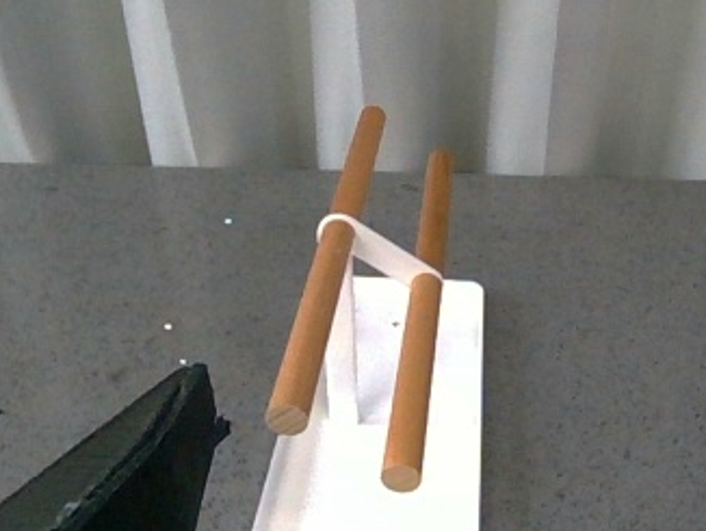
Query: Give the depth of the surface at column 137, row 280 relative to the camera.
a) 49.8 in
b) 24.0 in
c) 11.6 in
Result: b) 24.0 in
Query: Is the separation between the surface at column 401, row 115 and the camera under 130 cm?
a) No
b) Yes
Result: b) Yes
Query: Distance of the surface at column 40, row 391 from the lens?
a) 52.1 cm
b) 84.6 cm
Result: a) 52.1 cm
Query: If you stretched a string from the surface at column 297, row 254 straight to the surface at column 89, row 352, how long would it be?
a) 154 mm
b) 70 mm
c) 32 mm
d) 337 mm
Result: a) 154 mm
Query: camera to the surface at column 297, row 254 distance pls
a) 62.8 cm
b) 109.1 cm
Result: a) 62.8 cm
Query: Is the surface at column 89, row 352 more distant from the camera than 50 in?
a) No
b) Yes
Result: a) No
